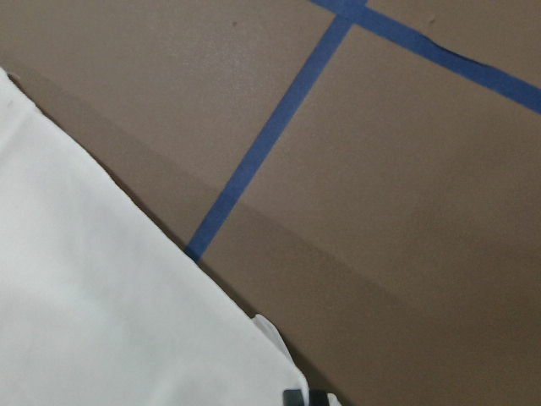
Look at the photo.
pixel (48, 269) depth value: 22.0 cm
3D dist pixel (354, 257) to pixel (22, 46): 24.6 cm
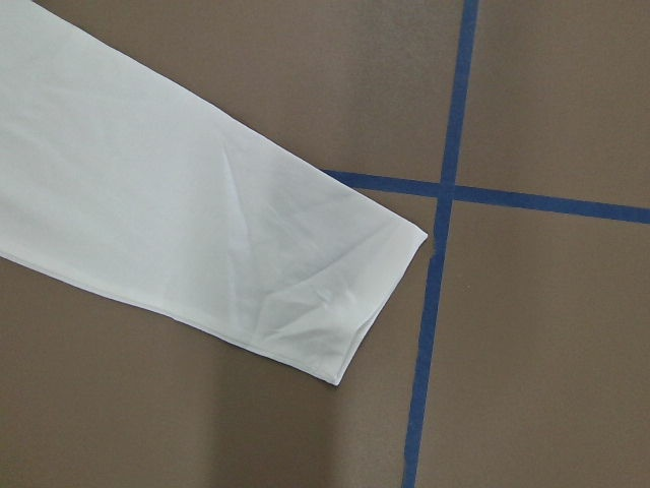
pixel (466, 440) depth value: 31.2 cm
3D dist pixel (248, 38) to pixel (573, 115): 23.1 cm
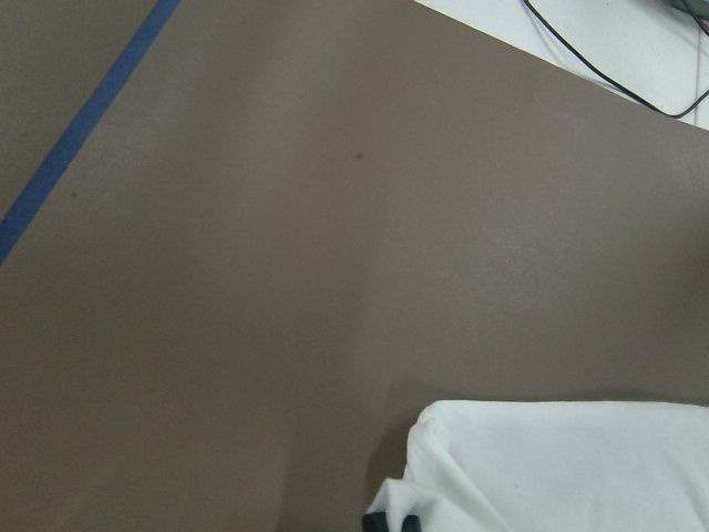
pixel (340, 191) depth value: 25.2 cm
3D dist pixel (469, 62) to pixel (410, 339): 17.2 cm
